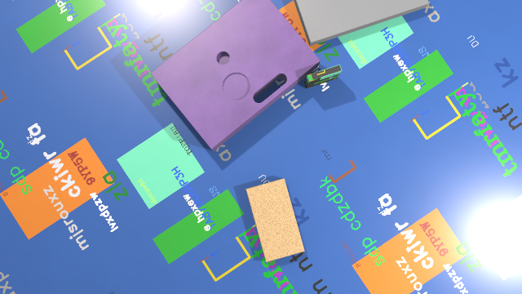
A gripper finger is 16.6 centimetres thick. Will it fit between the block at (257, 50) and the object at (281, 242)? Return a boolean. false
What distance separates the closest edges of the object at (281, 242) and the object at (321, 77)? 14.6 centimetres
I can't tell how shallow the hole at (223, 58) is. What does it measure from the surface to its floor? 1.2 centimetres
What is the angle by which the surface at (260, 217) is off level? 0°
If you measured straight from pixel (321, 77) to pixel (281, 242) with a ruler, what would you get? 25.6 centimetres
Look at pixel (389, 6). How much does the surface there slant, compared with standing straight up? 90°
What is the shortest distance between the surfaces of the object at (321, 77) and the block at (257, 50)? 0.6 centimetres
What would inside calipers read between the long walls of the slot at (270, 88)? 1.8 centimetres
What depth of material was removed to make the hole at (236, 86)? 0.3 centimetres
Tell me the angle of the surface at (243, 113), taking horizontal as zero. 0°
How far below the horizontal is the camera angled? 87°
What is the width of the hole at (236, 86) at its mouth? 4.2 centimetres
